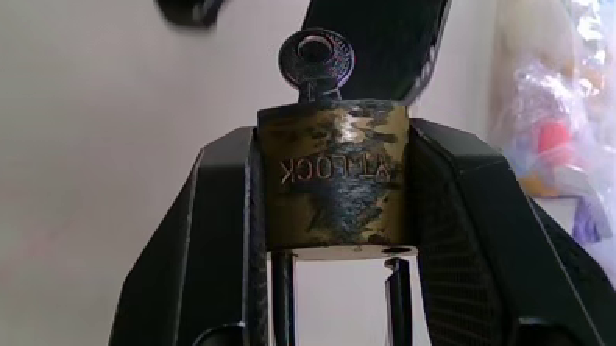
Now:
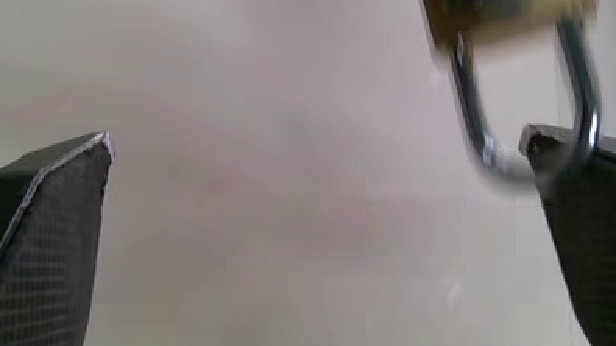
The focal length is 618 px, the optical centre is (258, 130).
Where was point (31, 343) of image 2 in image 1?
on the gripper
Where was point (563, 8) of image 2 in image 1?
moved
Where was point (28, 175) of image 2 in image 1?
on the gripper
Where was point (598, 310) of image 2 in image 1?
on the gripper
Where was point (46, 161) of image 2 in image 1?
on the gripper
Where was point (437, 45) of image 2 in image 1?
moved
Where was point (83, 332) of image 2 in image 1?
on the gripper
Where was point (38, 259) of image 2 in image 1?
on the gripper
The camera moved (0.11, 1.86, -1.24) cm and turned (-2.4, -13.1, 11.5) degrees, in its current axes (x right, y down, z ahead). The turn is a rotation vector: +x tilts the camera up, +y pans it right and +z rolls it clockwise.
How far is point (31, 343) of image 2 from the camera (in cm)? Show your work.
Match in image 1: it moves with the camera, so can't triangulate
Depth by eye ≈ 6.7 cm
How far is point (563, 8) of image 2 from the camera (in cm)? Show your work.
Match in image 1: it moved, so can't triangulate
Depth by eye ≈ 9.3 cm
